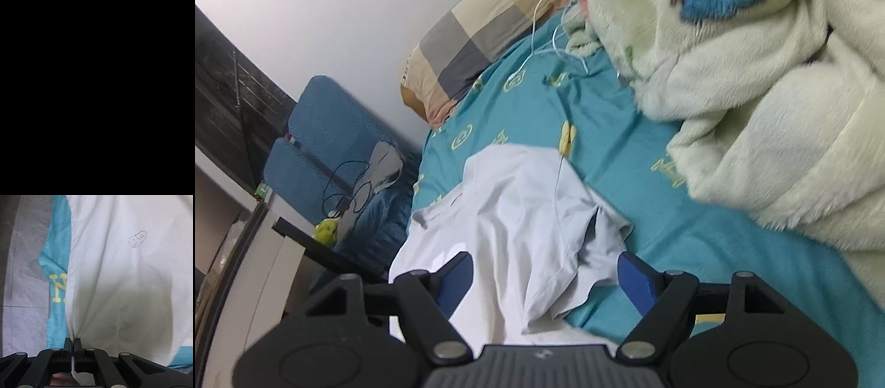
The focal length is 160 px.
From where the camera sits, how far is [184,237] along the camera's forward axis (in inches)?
6.38

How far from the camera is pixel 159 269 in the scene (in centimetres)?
16.4

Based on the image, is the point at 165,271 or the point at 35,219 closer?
the point at 165,271

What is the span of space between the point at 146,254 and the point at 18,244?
2.341ft

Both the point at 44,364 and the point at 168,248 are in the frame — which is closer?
the point at 44,364

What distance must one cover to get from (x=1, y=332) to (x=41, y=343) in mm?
232

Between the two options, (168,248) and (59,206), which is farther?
(59,206)

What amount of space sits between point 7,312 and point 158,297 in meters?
0.733

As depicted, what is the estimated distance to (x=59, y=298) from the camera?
27.0 centimetres

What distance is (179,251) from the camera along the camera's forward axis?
0.161 m

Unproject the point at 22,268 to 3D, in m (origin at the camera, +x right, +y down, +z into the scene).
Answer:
(-0.349, -0.114, 0.693)

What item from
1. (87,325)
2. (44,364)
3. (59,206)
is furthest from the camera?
(59,206)

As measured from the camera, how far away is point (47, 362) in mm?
80

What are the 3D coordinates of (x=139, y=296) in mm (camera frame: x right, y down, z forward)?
(46, 5, 165)

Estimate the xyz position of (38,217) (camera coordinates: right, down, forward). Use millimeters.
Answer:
(-274, -379, 699)

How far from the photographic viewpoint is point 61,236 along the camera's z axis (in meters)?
0.281

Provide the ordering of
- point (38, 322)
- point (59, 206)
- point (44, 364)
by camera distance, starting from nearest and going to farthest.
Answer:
point (44, 364) < point (59, 206) < point (38, 322)

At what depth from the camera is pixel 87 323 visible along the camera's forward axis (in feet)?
0.524

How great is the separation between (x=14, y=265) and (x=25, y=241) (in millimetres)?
133

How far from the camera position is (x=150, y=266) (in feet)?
0.545

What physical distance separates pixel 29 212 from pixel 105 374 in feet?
2.803

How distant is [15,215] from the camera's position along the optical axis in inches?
27.91

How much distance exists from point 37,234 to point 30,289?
268mm
